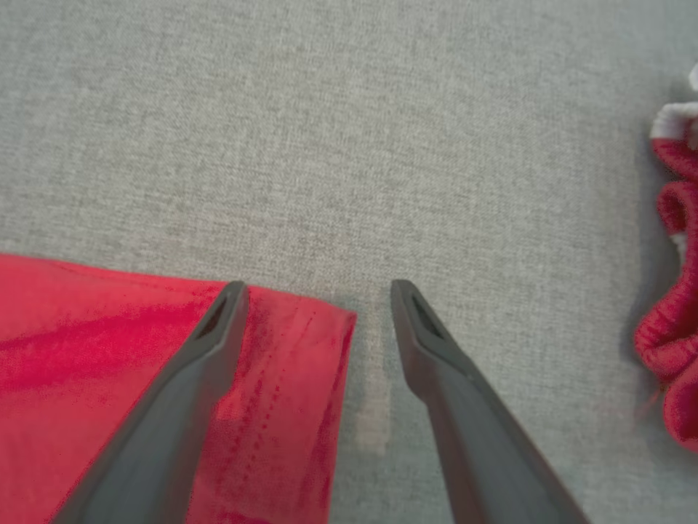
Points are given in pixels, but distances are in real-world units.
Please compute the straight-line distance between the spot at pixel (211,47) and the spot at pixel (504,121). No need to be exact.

11 centimeters

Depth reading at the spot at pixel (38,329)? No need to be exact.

9 centimeters

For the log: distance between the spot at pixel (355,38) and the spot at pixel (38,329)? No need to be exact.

14 centimeters

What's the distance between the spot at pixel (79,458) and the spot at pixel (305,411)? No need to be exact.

6 centimeters

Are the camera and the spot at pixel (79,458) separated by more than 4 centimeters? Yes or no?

Yes

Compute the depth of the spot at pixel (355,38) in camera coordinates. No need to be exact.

14 centimeters

